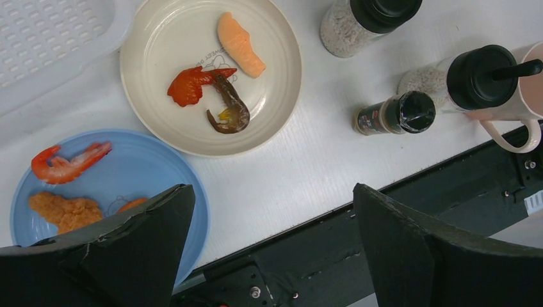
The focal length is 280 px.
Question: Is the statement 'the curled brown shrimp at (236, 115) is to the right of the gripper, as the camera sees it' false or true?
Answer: false

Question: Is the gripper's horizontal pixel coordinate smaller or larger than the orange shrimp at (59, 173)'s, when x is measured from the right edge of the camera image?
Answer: smaller

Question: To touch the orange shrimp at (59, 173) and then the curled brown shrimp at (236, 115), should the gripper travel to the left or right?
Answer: right

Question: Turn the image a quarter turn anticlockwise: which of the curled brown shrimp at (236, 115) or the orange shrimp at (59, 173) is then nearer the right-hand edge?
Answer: the orange shrimp

